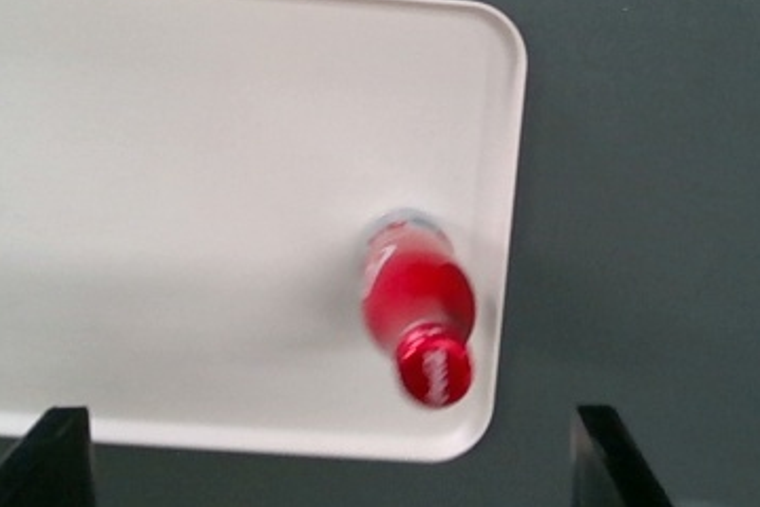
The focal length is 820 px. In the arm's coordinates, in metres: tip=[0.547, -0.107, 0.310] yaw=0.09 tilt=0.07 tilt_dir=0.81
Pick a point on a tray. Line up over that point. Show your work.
Tray: pixel (115, 182)
Going straight down, the gripper lands at: (332, 191)
Offset right in the picture ≈ -0.121 m
Offset up in the picture ≈ 0.008 m
Picture right, in the arm's axes = (cos(yaw), sin(yaw)) = (cos(0.09), sin(0.09)) = (0.996, 0.090)
Picture up, in the arm's axes = (-sin(yaw), cos(yaw)) = (-0.090, 0.996)
Move = offset right * picture right + offset up * picture up = -0.121 * (0.996, 0.090) + 0.008 * (-0.090, 0.996) = (-0.121, -0.003) m
New position = tip + move = (0.547, -0.107) + (-0.121, -0.003) = (0.426, -0.110) m
Length of the move = sqrt((-0.121)^2 + (-0.003)^2) = 0.121 m
Lined up before moving (within 0.02 m)? 0.121 >= 0.02, so no
